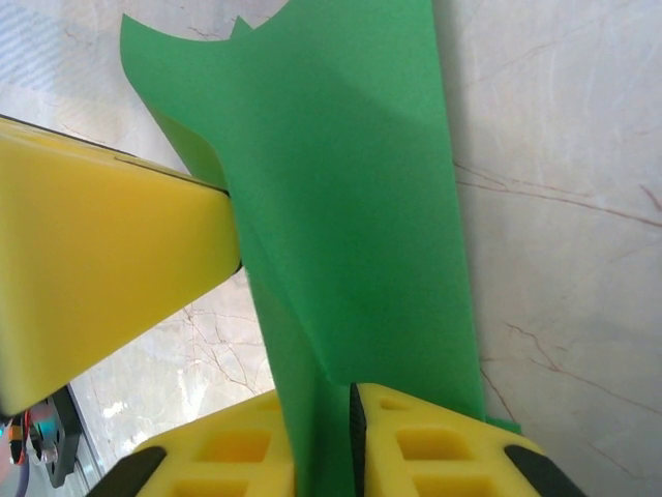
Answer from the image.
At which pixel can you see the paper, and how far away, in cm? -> (341, 186), 9.5 centimetres
